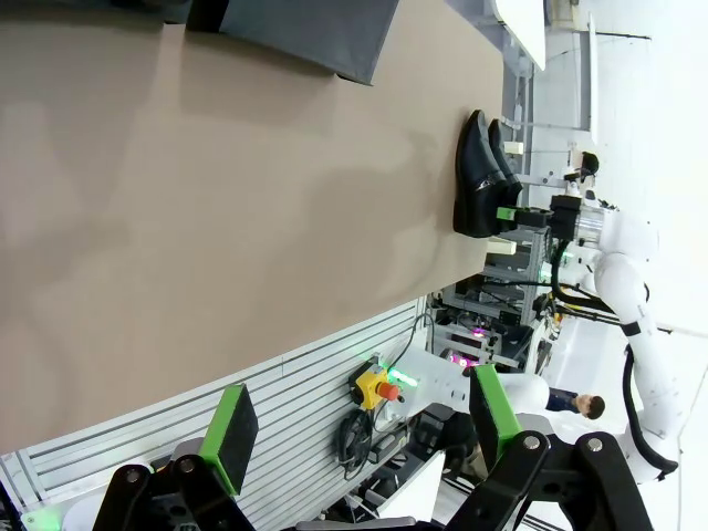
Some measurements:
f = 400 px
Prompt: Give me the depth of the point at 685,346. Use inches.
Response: 115.5in

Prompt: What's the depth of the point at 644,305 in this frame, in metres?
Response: 0.591m

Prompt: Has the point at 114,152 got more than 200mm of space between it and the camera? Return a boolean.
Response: true

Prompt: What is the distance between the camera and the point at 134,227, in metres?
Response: 0.325m

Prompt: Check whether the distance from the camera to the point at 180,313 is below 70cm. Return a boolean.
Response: true

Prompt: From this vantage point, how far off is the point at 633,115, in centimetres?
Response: 308.3cm

